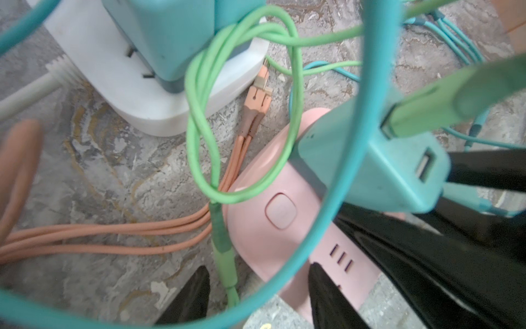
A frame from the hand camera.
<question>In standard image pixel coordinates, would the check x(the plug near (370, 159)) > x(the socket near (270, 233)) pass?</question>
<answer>yes</answer>
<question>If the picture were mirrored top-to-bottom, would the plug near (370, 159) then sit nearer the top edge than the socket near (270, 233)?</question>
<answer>no</answer>
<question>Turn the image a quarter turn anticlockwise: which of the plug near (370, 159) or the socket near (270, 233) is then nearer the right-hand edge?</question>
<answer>the socket</answer>
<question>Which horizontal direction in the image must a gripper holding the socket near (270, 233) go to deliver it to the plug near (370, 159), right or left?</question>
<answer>right</answer>
